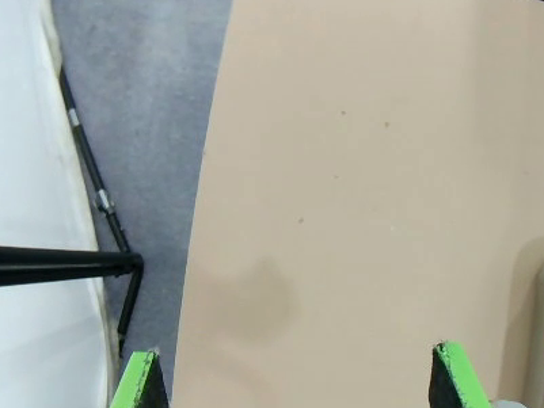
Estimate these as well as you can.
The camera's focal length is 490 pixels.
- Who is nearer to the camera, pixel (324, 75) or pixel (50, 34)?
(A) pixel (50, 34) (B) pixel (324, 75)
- B
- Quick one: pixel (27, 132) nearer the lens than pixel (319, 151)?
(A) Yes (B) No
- B
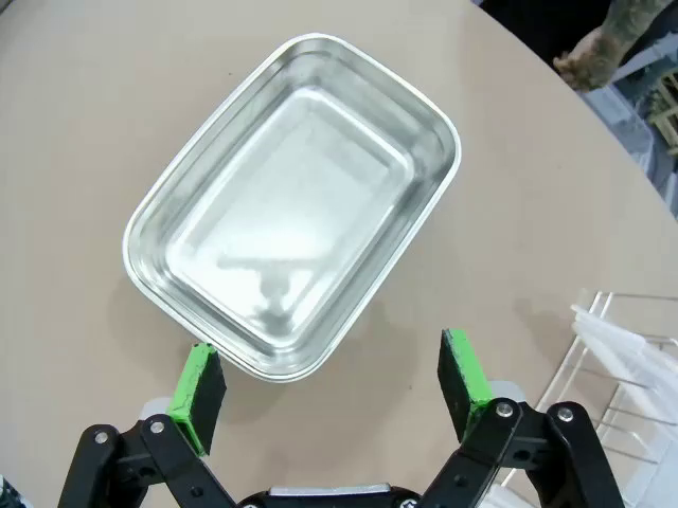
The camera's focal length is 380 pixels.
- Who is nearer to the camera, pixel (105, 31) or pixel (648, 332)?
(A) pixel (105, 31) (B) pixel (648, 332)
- A
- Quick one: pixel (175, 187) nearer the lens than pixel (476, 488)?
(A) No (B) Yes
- A
